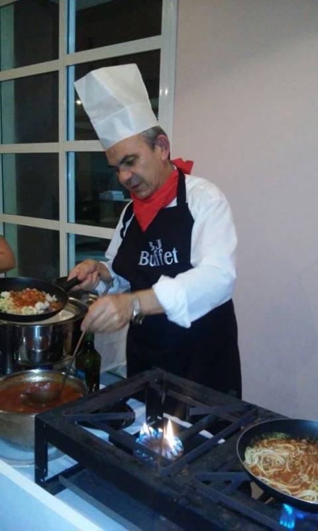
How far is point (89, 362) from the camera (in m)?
1.23
